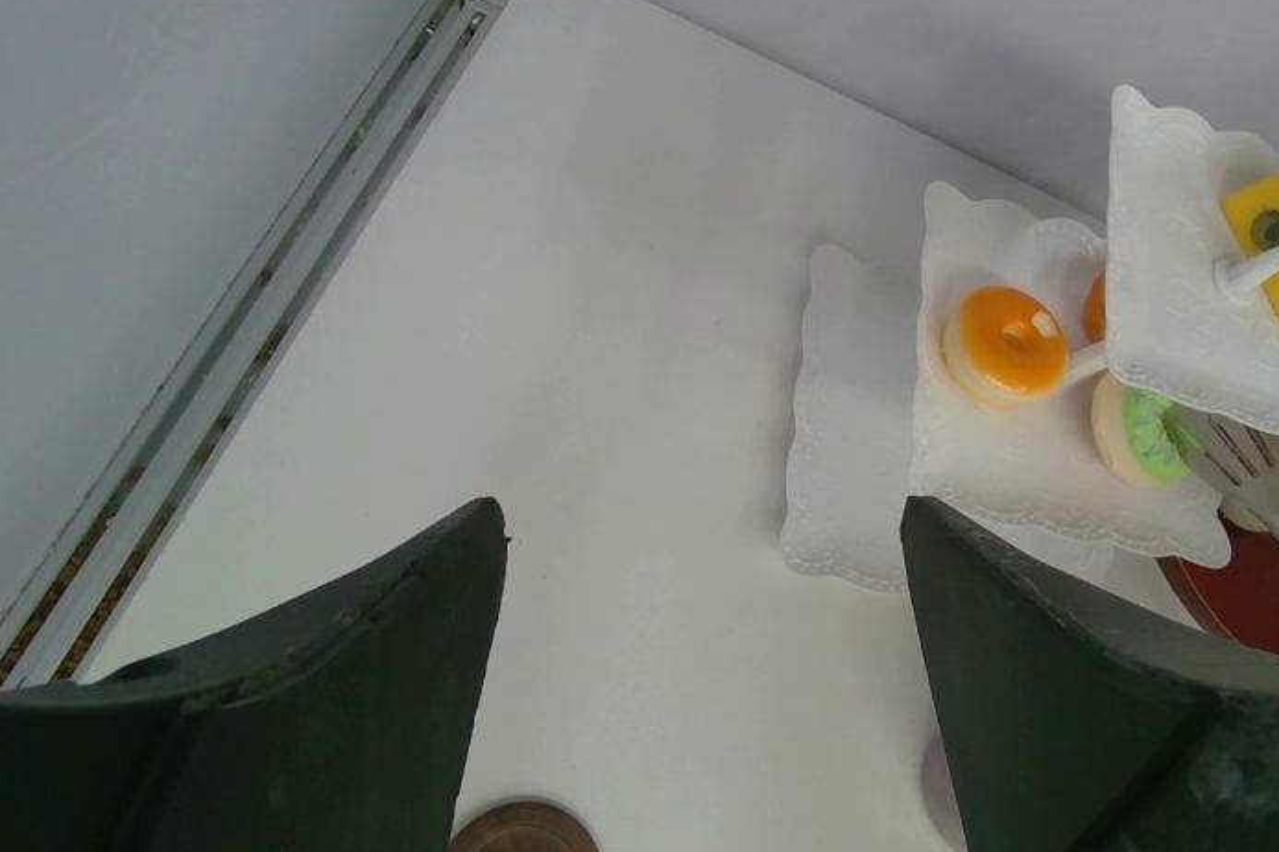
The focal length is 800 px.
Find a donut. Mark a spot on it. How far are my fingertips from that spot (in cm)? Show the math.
Where the fingertips would meet: pixel (704, 514), depth ≈ 14.9 cm
Donut: pixel (1004, 343), depth ≈ 41.5 cm
Ahead = object depth - fingertip depth = 41.5 - 14.9 = 26.6 cm
Right of the fingertips ≈ 15.5 cm
Down from the fingertips ≈ -5.7 cm
Total distance = sqrt(ahead^2 + right^2 + down^2) = sqrt(26.6^2 + 15.5^2 + (-5.7)^2) = 31.3 cm
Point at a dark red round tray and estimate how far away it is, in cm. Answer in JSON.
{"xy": [1254, 602], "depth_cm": 59.3}
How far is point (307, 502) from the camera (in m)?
0.45
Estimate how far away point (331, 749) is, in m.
0.08
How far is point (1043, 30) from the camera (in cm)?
56.8
